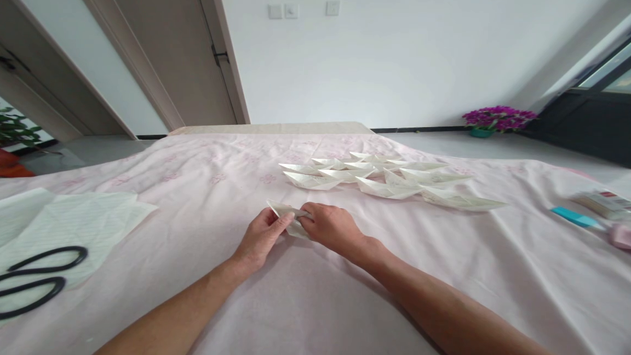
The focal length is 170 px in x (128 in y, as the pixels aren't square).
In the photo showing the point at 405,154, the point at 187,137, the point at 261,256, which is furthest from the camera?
the point at 187,137

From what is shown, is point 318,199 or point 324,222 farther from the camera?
point 318,199

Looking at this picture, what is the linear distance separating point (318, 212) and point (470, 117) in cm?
250.6

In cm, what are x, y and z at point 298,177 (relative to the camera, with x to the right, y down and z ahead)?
(-4.7, 0.1, 45.1)

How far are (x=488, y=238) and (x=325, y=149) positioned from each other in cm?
50.0

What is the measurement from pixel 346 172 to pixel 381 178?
0.124 meters

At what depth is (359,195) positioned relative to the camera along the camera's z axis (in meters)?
0.456

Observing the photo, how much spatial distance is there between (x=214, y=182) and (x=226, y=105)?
5.643 feet

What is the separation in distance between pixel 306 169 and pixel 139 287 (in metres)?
0.430

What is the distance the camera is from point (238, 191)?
1.426ft

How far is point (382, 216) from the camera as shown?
0.400m

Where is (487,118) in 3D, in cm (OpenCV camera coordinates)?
(161.2, -74.2, 183.8)

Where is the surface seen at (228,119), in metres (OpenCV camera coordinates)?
(-0.983, -0.866, 1.775)

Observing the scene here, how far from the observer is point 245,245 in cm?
24.8

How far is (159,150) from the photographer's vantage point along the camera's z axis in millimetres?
573

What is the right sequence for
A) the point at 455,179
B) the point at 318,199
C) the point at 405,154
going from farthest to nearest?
1. the point at 405,154
2. the point at 455,179
3. the point at 318,199

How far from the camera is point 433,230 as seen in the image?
0.382m

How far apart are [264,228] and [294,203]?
0.443ft

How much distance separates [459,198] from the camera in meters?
0.413

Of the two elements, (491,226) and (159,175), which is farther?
(159,175)

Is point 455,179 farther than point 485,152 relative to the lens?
No

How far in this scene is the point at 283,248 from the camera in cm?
31.6

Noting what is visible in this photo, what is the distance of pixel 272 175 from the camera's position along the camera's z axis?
505 mm
